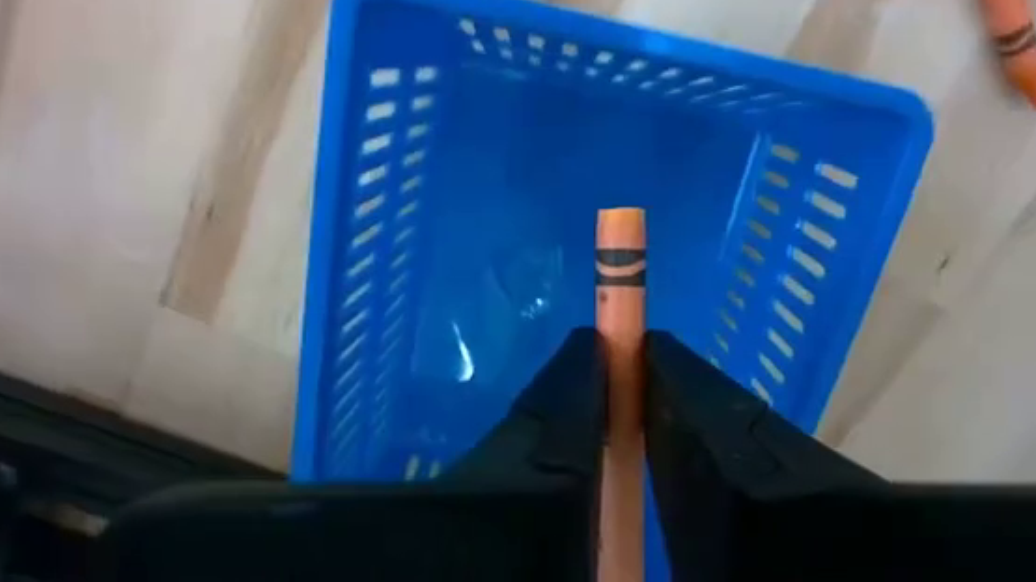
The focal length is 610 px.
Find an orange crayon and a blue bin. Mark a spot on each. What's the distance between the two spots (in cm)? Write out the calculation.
Orange crayon: pixel (618, 284), depth ≈ 9.8 cm
Blue bin: pixel (525, 247), depth ≈ 17.9 cm
Offset in the image plane ≈ 2.2 cm
Depth offset = 17.9 - 9.8 = 8.1 cm
Distance = sqrt(offset in the image plane^2 + depth offset^2) = sqrt(2.2^2 + 8.1^2) = 8.4 cm
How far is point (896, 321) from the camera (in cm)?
19.8
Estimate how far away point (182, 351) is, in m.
0.190
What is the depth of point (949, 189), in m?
0.182
